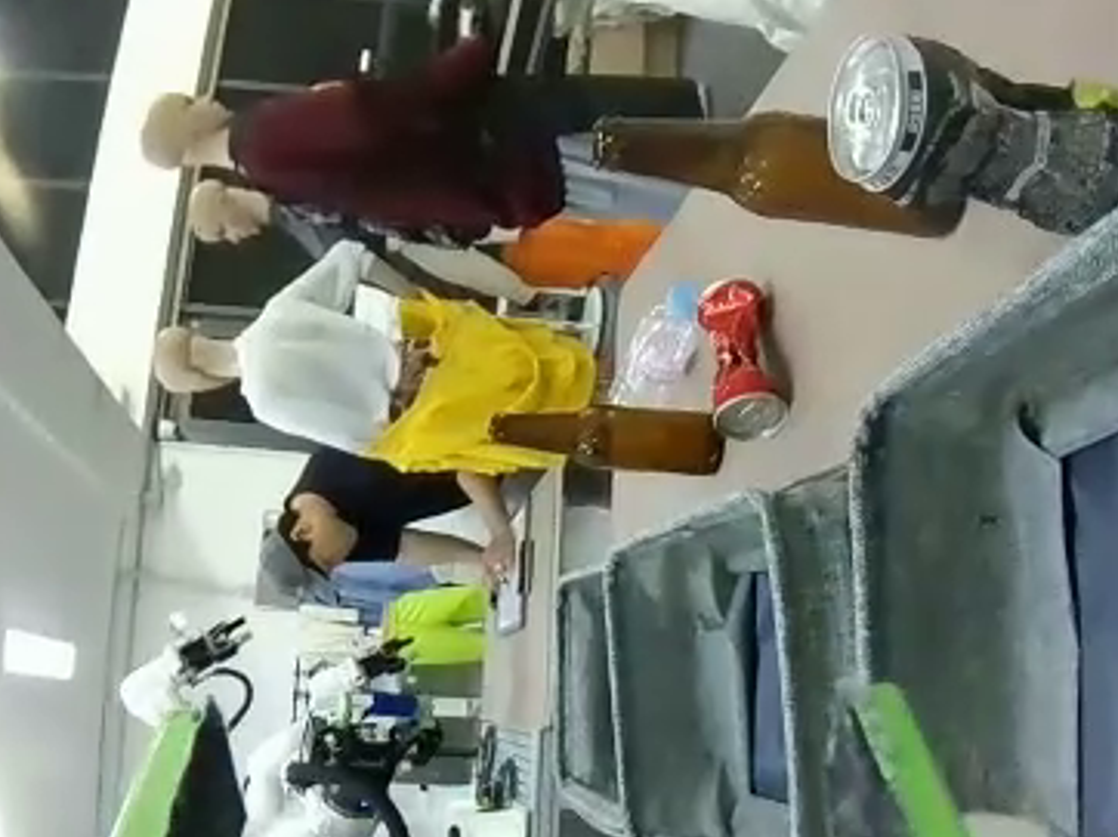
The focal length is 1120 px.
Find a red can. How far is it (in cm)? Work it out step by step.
Location: (752, 403)
Edge pixels: (731, 278), (755, 437)
Apparent size = √((755 − 731)² + (437 − 278)²) = 161 px
Real size ≈ 12.1 cm
Distance from the camera = focal length × real size ÷ apparent size = 1120 × 12.1 ÷ 161 = 84.2 cm
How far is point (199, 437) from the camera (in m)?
5.550
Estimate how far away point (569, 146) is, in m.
2.453
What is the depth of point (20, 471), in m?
4.014
